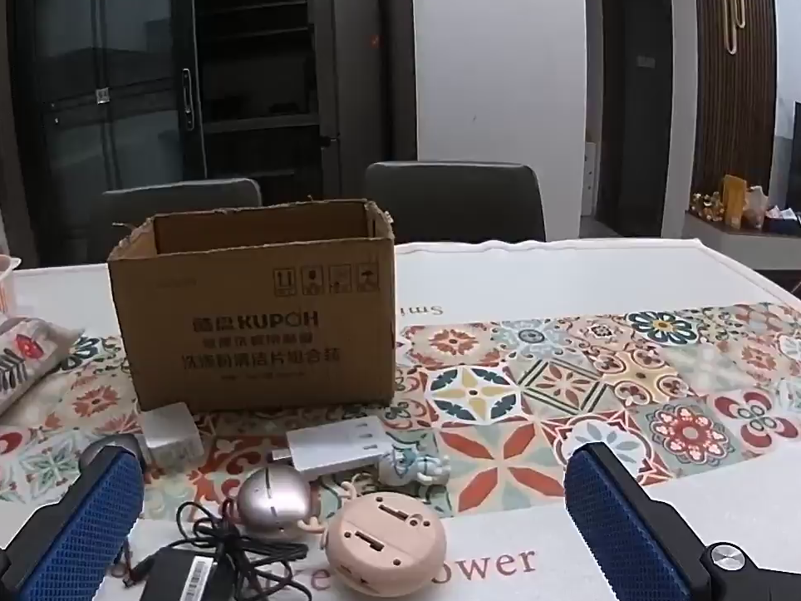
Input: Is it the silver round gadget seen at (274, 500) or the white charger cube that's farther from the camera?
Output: white charger cube
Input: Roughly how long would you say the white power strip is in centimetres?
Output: 7.8
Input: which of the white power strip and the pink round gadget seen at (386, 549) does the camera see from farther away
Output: white power strip
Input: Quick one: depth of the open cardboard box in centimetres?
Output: 40.2
